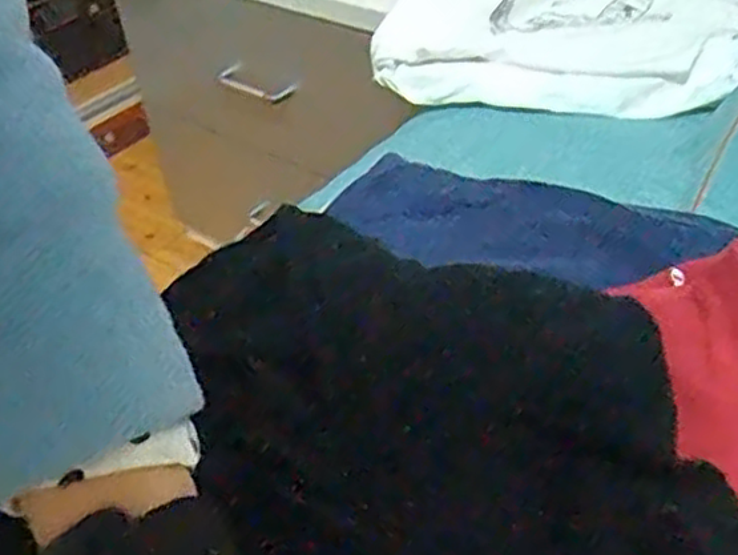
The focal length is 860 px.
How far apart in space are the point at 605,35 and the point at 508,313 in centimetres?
48.5

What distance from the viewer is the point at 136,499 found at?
227mm

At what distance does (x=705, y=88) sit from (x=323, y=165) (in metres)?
0.513

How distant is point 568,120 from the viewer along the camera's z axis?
67.0 centimetres

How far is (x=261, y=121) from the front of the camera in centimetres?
108.8

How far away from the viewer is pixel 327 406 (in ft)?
1.115

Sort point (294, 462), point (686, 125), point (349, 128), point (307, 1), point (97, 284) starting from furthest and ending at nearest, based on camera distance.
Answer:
point (349, 128)
point (307, 1)
point (686, 125)
point (294, 462)
point (97, 284)

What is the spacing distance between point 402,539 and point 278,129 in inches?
33.18

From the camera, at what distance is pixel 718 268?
14.64 inches

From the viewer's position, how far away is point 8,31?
0.812ft

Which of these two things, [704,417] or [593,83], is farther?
[593,83]

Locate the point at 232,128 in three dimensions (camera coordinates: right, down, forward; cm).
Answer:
(-17.9, -19.5, 112.4)

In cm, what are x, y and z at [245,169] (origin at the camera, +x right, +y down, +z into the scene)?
(-16.4, -14.4, 114.7)

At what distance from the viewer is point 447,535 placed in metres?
0.292

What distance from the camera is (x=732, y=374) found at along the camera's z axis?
0.345 m

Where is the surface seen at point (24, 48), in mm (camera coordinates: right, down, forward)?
(-101, -67, 252)

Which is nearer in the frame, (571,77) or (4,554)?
(4,554)

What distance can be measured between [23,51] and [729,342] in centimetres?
28.6

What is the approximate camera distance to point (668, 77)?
66.4cm

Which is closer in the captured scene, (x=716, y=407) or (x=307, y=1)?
(x=716, y=407)

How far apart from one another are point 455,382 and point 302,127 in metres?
0.756

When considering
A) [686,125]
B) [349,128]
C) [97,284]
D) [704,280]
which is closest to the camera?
[97,284]

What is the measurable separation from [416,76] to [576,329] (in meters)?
0.418
